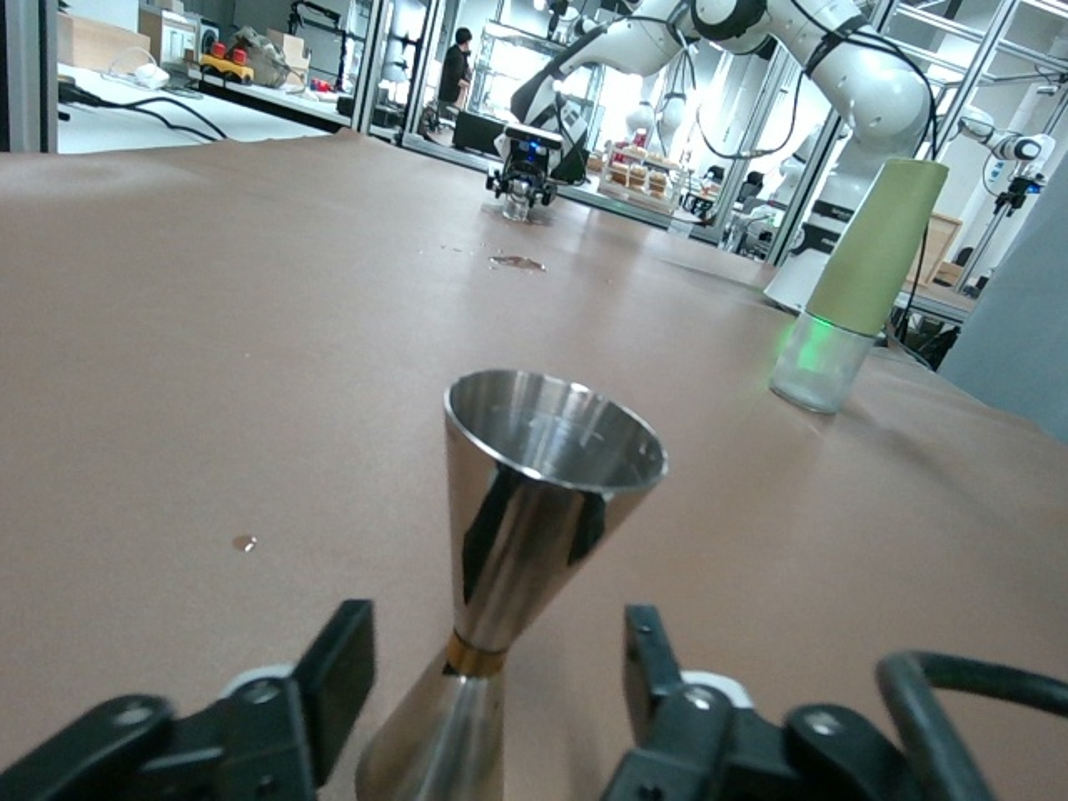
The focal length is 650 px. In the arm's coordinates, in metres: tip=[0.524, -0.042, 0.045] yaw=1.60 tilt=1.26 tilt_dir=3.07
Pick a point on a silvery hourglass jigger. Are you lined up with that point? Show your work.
Silvery hourglass jigger: at (519, 551)
Where the gripper would land if lowered straight down: (495, 660)
Offset right in the picture ≈ -0.006 m (measured parallel to the ground, though from here the point appears right of the landing spot)
Offset up in the picture ≈ -0.019 m (measured parallel to the ground, though from here the point appears above the landing spot)
Picture right, in the arm's axes = (cos(yaw), sin(yaw)) = (cos(1.60), sin(1.60)) = (-0.029, 1.000)
Picture up, in the arm's axes = (-sin(yaw), cos(yaw)) = (-1.000, -0.029)
Move = offset right · picture right + offset up · picture up = -0.006 · (-0.029, 1.000) + (-0.019) · (-1.000, -0.029) = (0.019, -0.005) m
Goal = tip + move = (0.524, -0.042) + (0.019, -0.005) = (0.543, -0.047) m
Distance to move = √(0.019² + (-0.005)²) = 0.01965 m
Lined up (within 0.02 m)? 0.01965 < 0.02, so yes
